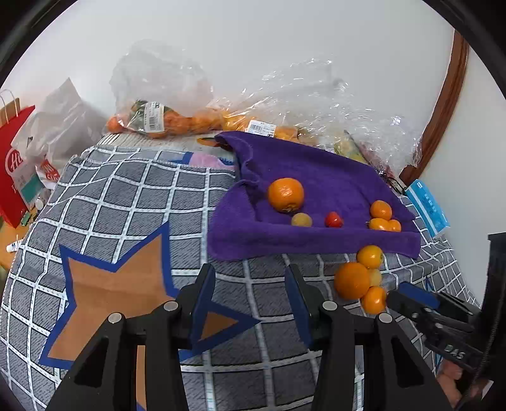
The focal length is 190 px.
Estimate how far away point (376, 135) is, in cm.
36.2
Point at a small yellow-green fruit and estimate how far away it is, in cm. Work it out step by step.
Pixel: (301, 219)
Endpoints: (291, 218), (312, 220)
Size in the image = √((312 - 291)² + (220 - 218)²) = 21 px
Actual size ≈ 2.4 cm
Distance = focal length · actual size / size in the image = 190 · 2.4 / 21 = 21.7 cm
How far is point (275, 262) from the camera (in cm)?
18.7
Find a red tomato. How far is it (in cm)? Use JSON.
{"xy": [334, 219], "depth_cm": 22.7}
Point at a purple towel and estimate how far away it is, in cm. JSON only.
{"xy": [319, 240], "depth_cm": 19.4}
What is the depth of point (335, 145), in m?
0.380
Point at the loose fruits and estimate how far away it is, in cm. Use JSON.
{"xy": [352, 280], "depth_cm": 16.8}
